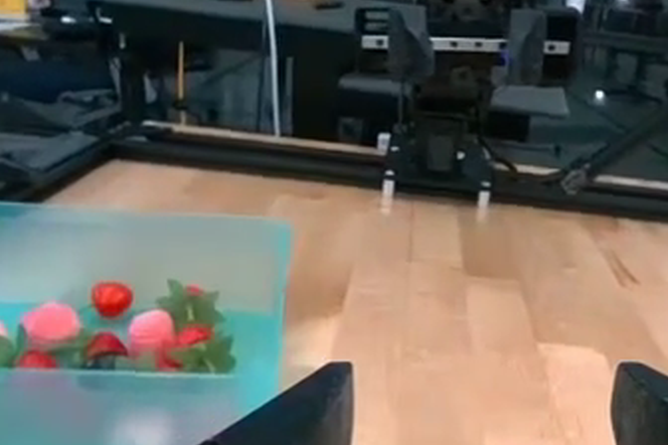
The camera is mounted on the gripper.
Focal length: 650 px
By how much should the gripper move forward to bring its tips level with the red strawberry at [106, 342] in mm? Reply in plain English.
Looks like 236 millimetres.
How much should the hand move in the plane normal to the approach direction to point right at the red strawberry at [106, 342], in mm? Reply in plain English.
Move 195 millimetres left and 105 millimetres down.
